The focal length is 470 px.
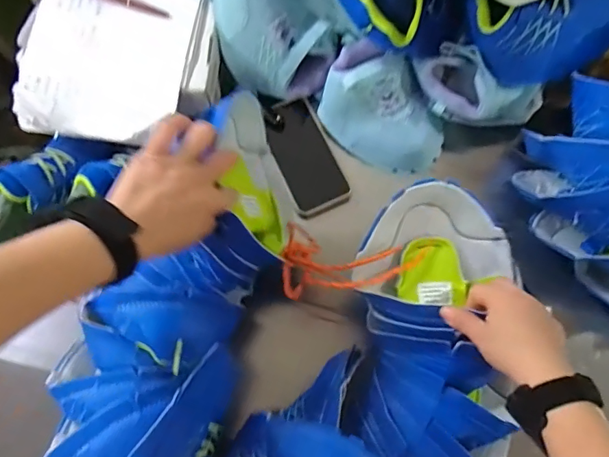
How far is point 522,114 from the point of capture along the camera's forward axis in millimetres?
631

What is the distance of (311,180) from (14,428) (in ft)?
1.990

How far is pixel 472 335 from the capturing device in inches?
17.03

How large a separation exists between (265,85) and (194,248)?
268 mm

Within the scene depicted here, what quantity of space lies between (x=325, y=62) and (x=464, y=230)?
0.313 meters

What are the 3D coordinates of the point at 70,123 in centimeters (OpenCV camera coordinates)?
(-27.3, -12.0, 57.5)

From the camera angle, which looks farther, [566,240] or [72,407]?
[566,240]

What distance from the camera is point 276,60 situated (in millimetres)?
631

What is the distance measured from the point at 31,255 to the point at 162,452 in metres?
0.204

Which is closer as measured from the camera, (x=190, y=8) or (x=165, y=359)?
(x=165, y=359)

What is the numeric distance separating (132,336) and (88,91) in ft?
1.006

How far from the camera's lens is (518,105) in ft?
2.043

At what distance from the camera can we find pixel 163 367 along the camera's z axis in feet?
1.489

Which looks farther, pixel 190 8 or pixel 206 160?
pixel 190 8

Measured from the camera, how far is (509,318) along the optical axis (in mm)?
407

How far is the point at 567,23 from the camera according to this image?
22.87 inches

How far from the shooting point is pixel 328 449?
39.7 cm

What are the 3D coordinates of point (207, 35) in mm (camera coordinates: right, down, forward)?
(-117, -231, 604)

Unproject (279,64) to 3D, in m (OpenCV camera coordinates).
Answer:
(-0.032, -0.207, 0.633)

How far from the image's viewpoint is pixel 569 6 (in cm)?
58.0

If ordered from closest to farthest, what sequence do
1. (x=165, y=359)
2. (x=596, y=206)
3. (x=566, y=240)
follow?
(x=165, y=359) < (x=596, y=206) < (x=566, y=240)

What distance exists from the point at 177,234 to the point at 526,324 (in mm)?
303

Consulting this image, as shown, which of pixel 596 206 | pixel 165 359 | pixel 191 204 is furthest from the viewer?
pixel 596 206
